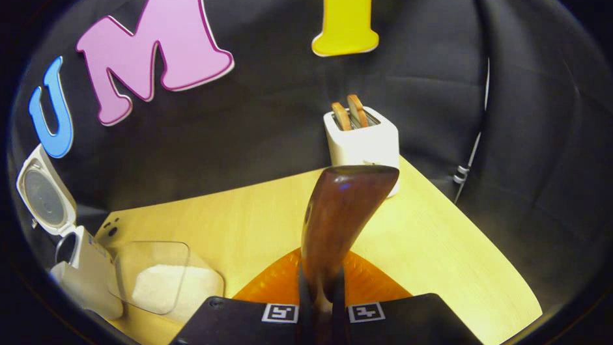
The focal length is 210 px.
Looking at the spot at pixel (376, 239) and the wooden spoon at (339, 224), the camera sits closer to the wooden spoon at (339, 224).
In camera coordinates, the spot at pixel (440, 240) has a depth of 283 millimeters.
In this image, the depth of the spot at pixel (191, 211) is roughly 518 millimeters.
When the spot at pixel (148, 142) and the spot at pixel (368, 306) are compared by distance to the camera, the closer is the spot at pixel (368, 306).
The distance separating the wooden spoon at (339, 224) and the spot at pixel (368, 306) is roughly 43 millimeters.
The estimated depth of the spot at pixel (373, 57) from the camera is 386 millimeters.
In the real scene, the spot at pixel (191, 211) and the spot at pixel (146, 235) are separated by 180 millimeters, point to point.
